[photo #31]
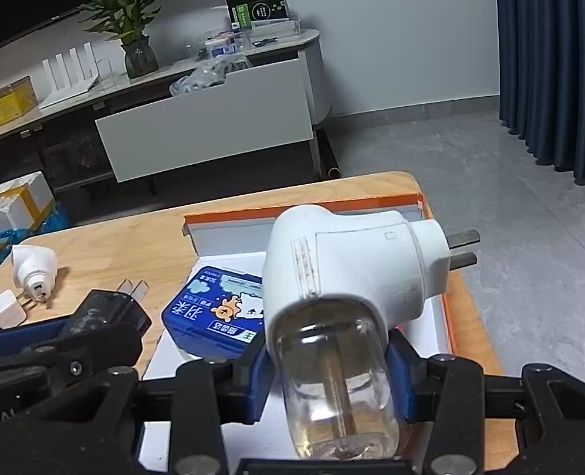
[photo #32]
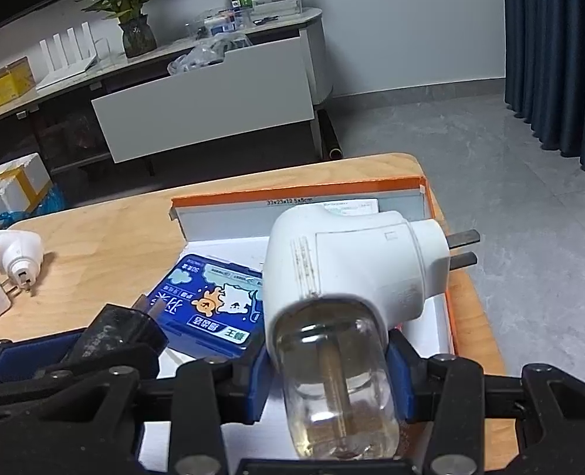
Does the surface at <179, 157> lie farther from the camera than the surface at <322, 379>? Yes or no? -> yes
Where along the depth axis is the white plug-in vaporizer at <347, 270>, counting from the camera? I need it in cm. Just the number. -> 10.5
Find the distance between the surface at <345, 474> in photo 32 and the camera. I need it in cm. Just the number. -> 5.6
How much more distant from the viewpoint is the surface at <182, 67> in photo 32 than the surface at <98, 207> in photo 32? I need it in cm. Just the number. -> 57.4
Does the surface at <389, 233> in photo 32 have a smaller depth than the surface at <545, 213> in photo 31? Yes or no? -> yes
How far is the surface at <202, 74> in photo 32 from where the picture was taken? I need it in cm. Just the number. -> 109.6
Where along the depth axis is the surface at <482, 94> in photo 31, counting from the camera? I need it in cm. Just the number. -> 160.2
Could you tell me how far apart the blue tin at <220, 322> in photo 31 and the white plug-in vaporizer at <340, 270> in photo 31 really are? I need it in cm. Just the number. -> 18.9
